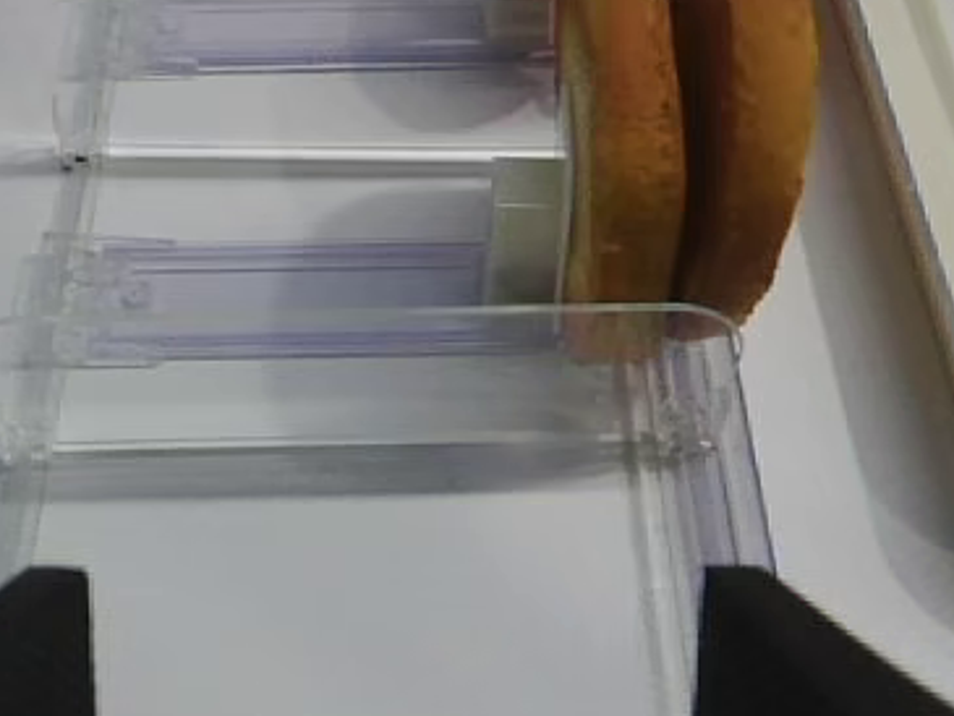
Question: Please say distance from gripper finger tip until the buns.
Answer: About 170 mm.

